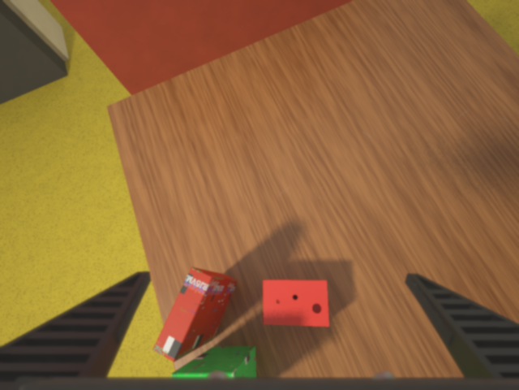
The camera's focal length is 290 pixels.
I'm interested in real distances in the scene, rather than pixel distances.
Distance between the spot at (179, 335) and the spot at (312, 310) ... 12.4 cm
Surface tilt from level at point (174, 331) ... 0°
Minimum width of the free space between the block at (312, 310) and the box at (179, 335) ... 3.4 cm
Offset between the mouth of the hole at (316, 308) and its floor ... 1.0 cm
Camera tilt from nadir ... 19°
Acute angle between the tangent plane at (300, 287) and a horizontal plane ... 0°
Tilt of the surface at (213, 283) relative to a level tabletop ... 89°
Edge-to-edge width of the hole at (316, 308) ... 0.9 cm
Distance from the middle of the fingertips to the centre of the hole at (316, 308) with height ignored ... 3.2 cm
